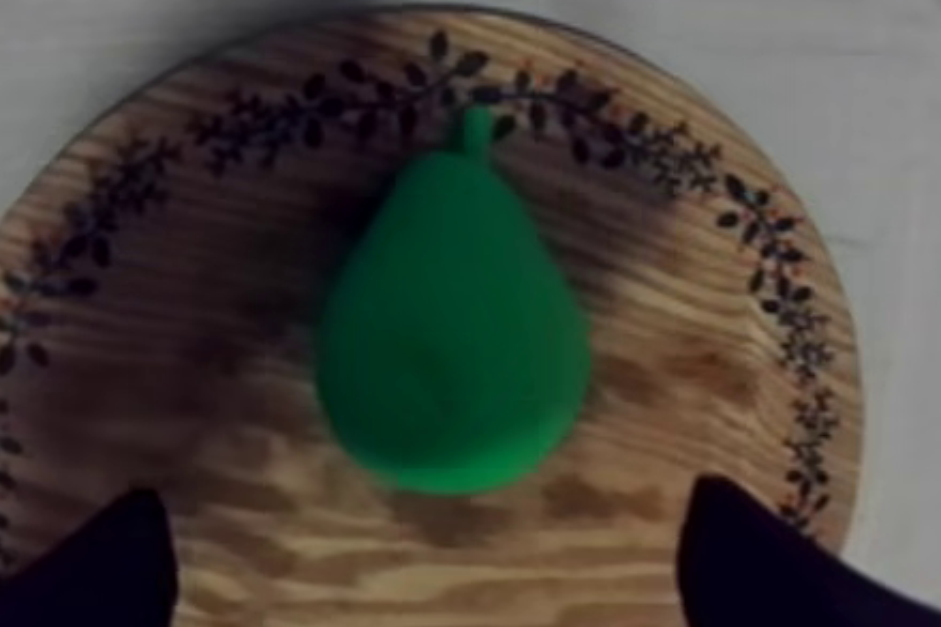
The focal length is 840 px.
[request] In this image, is the toy pear narrower than 78 millimeters?
A. Yes B. No
[reply] A.
